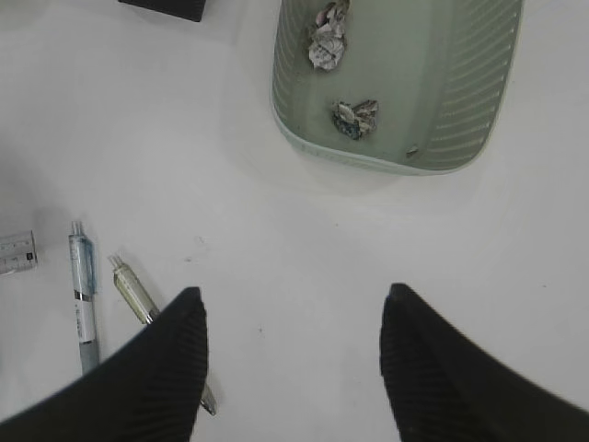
> Is the olive pen at (139, 295) still farther away than 14 cm along the line the tool tip is pointing?
Options: No | Yes
Yes
> find the forward offset of the basket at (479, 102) from the fingertips along the approach axis
Options: 22.3 cm | 12.2 cm
22.3 cm
> left or right of the gripper, the blue pen at (84, 295)?
Options: right | left
left
> Tell me the horizontal and vertical moves to align the end effector with the basket.
Options: left by 13.8 cm / up by 0.4 cm | right by 13.8 cm / up by 0.4 cm
right by 13.8 cm / up by 0.4 cm
> Give the lateral move that would center the gripper on the olive pen at (139, 295).
Options: right by 11.7 cm | left by 11.7 cm
left by 11.7 cm
> How much more must the gripper move forward for its fingers to be level with the ruler?
Options: 31.4 cm | 22.0 cm
22.0 cm
> Tell me the along-axis distance from the gripper's tips to the blue pen at (84, 295).
Options: 19.9 cm | 11.2 cm
19.9 cm
